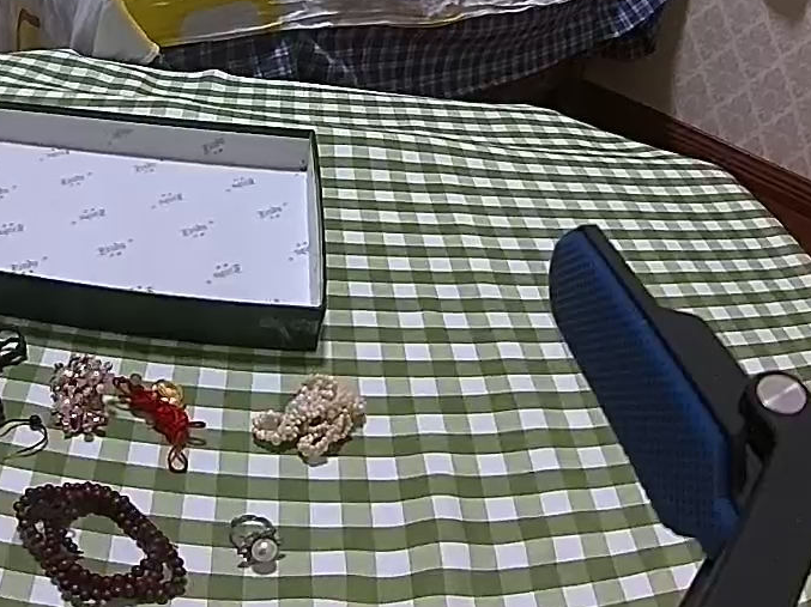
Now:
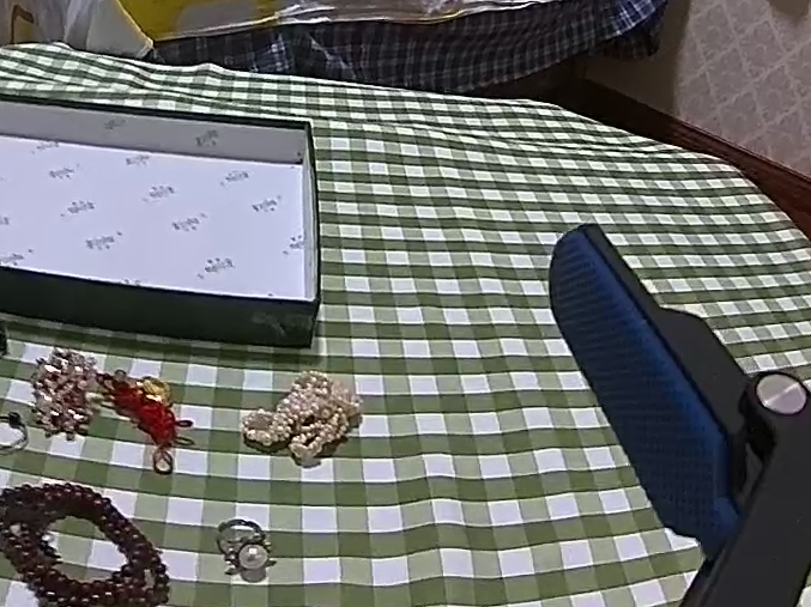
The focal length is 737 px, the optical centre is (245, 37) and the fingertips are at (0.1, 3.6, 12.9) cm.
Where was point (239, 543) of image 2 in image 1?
[251, 537]
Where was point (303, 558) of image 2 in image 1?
[311, 552]
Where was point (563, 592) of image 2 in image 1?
[556, 583]
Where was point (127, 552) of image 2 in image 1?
[145, 547]
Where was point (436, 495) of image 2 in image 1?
[436, 491]
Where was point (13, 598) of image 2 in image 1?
[38, 592]
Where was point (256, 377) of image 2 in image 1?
[265, 380]
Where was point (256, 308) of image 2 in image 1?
[263, 313]
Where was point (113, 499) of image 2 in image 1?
[130, 497]
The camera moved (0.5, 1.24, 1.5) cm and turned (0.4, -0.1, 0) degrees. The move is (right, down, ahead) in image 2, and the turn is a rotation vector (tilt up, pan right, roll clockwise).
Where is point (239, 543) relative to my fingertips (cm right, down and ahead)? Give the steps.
Match in image 1: (251, 537)
Lens distortion: too large to triangulate
Depth by eye ≈ 24.5 cm
Right of the camera ≈ -0.2 cm
Down from the camera ≈ 20.3 cm
Offset = (right, down, depth) - fingertips = (-0.2, 20.3, 24.5) - (0.1, 3.6, 12.9) = (-0.3, 16.7, 11.6) cm
Between the fingers? no
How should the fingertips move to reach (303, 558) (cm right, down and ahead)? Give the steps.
Match in image 1: (311, 552)
Lens distortion: too large to triangulate
Depth by eye ≈ 24.5 cm
Right of the camera ≈ 2.4 cm
Down from the camera ≈ 21.3 cm
Offset = (right, down, depth) - fingertips = (2.4, 21.3, 24.5) - (0.1, 3.6, 12.9) = (2.3, 17.7, 11.6) cm
Between the fingers? no
